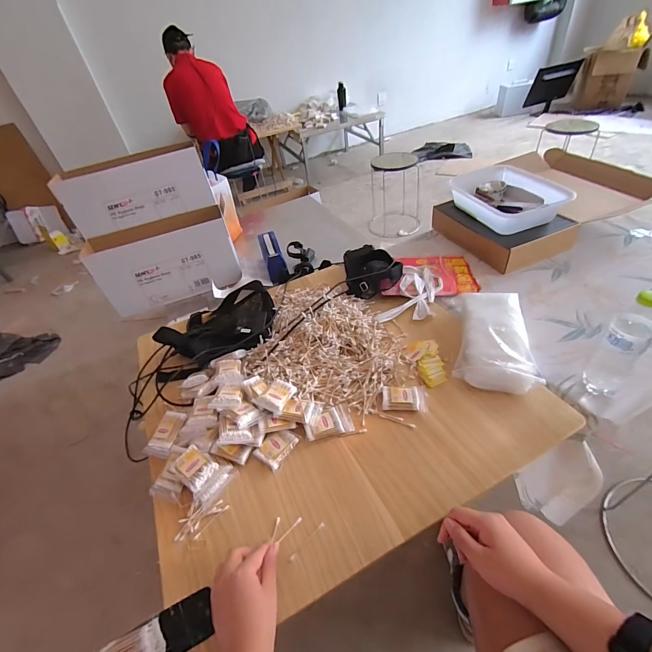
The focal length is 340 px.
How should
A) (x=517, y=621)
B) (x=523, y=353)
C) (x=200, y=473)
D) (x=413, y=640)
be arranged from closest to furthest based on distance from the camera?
(x=517, y=621), (x=200, y=473), (x=523, y=353), (x=413, y=640)

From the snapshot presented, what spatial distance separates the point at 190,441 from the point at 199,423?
0.04 meters

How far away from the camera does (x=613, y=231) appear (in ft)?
3.27

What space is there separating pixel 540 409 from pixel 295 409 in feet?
1.59

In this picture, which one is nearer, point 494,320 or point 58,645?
point 494,320

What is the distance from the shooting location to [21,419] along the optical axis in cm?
151.0

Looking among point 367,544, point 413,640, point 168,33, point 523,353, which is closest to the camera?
point 367,544

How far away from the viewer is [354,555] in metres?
0.54

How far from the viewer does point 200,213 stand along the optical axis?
45.38 inches

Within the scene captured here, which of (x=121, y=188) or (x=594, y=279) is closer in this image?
(x=594, y=279)

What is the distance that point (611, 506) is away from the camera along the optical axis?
97.4 centimetres

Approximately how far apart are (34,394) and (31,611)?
3.044 feet

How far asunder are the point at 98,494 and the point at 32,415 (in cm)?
59.3

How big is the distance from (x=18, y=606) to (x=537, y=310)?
68.41 inches

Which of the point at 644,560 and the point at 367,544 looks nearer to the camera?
the point at 367,544

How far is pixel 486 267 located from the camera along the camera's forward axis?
3.336 ft

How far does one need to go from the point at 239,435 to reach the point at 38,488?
1193 mm

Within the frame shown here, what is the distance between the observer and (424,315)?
0.89m

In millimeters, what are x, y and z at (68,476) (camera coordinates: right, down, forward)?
(-976, 568, 1302)

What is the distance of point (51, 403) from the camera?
155.5 cm

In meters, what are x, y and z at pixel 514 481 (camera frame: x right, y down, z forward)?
(0.490, 0.404, 0.892)

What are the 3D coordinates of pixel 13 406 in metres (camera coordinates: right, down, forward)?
(-1.434, 0.367, 1.577)

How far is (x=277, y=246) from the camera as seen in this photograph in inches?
47.76
